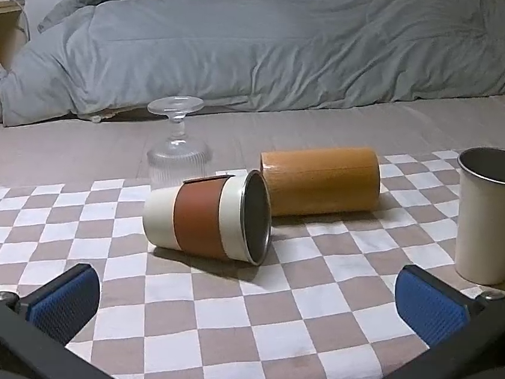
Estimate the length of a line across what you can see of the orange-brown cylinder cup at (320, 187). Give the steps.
Real span ≈ 6.9 cm
Endpoints: (318, 148), (322, 214)
Span in the image = √((322 − 318)² + (214 − 148)²) = 66 px
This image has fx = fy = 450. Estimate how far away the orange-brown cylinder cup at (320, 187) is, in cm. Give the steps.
Depth = focal length × real span ÷ span in the image = 450 × 6.9 ÷ 66 = 47.0 cm
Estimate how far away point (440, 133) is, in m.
0.944
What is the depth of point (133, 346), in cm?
30.1
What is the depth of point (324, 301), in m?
0.349
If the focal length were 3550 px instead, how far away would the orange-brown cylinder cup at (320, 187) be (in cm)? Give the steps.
Depth = focal length × real span ÷ span in the image = 3550 × 6.9 ÷ 66 = 371.1 cm
